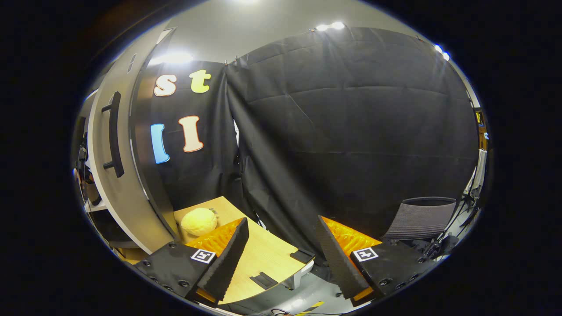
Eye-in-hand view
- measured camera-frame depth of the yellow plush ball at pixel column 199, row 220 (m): 0.458
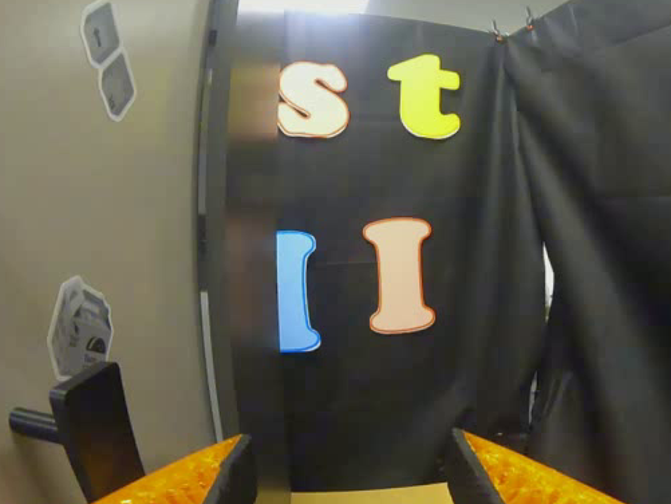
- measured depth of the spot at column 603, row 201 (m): 0.698
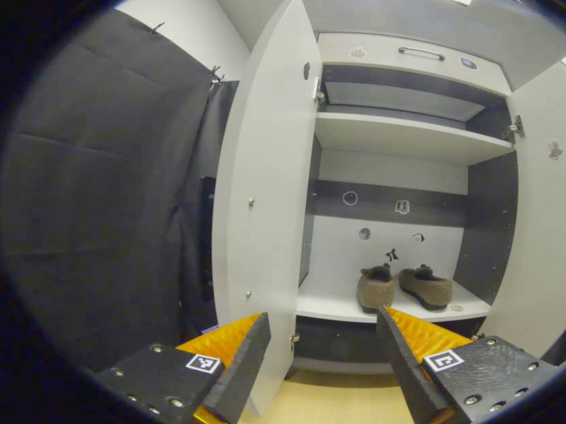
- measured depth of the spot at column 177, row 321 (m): 0.925
